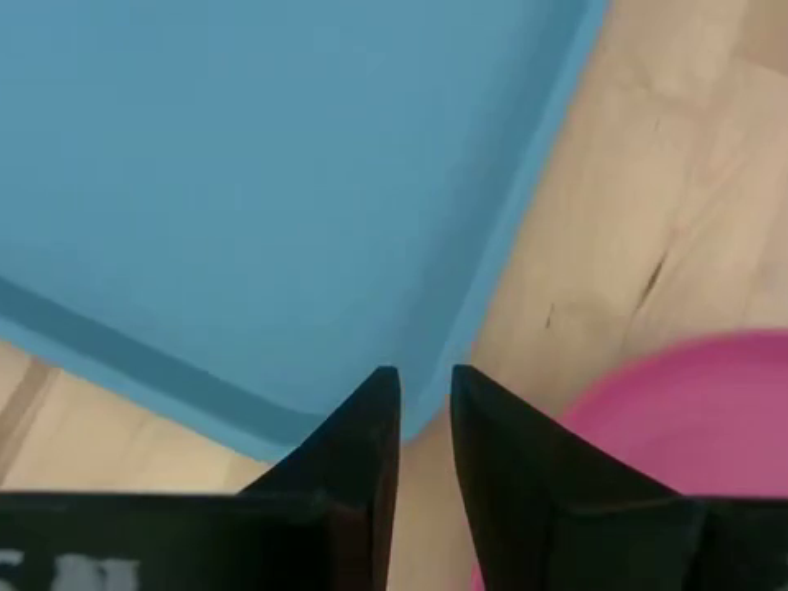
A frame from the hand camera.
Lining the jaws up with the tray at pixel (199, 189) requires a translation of 9.9 cm to the left and 1.6 cm up.
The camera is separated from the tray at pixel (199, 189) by 27.2 cm.
